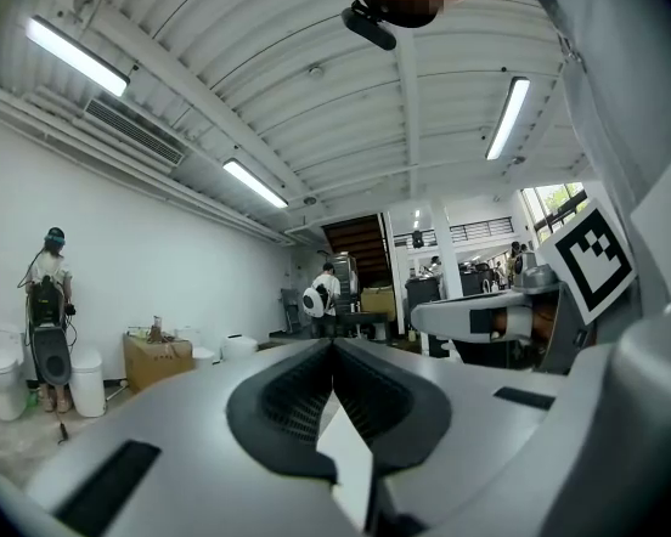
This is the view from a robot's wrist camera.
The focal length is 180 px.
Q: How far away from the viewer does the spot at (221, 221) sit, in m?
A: 2.85 metres
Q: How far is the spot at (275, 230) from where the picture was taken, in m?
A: 4.16 metres
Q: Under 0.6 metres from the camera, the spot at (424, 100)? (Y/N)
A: N
